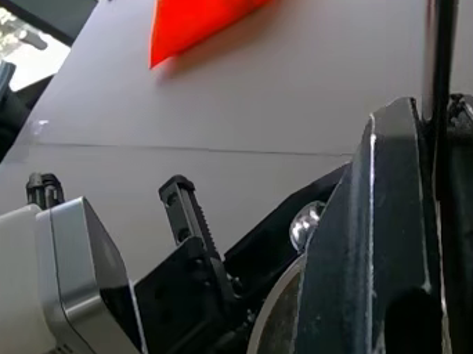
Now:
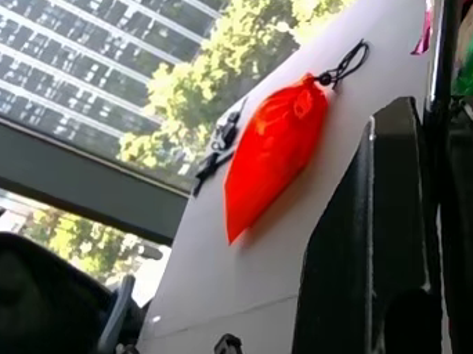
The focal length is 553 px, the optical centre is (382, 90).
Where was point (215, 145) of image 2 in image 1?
out of view
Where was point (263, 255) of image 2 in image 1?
[193, 90]
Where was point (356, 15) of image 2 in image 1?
out of view
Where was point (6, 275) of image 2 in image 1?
out of view
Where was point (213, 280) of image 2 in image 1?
[123, 101]
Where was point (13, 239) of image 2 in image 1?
out of view
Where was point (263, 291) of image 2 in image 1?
[190, 132]
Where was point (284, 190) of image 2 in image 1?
[231, 25]
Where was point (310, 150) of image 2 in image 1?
out of view
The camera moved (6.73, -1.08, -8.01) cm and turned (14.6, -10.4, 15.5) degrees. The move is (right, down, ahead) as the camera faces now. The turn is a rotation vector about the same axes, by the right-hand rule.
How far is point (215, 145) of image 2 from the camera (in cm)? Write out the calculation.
In image 1: out of view, so can't triangulate
Depth by eye ~ 86.9 cm
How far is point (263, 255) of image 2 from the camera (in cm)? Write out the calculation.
In image 1: (193, 90)
Lens distortion: small
Corrected for the turn = (193, 90) rotated by (-14.6, 10.4, -15.5) degrees = (319, 267)
Parallax in x = 319 - 263 = 56 px
Pixels from centre = 319 - 382 = -63 px
Depth = (focal length * move right - pixels from centre * move ahead) / parallax = (553 * 6.73 - (-63) * (-8.01)) / 56 = (3721.69 - 504.63) / 56 = 3217.06 / 56 = 57.4 cm
